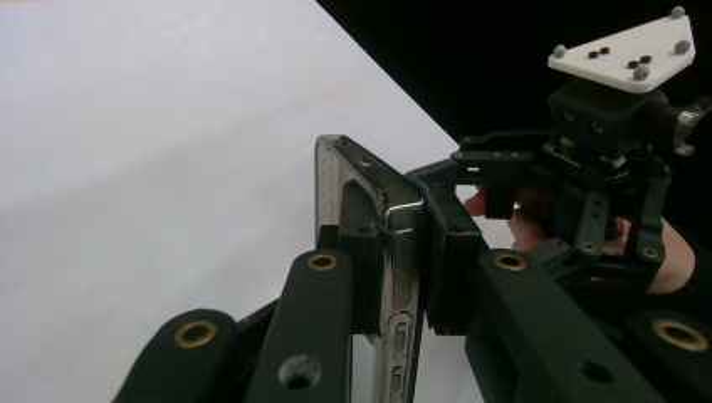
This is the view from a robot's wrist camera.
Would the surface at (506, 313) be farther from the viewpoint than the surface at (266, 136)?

No

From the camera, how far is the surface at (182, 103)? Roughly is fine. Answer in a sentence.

The camera is 297 mm from the surface at (182, 103).

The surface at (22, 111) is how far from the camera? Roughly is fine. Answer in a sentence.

It's 228 mm away.

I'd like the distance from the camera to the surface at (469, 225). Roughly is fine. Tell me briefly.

About 80 mm from the camera.

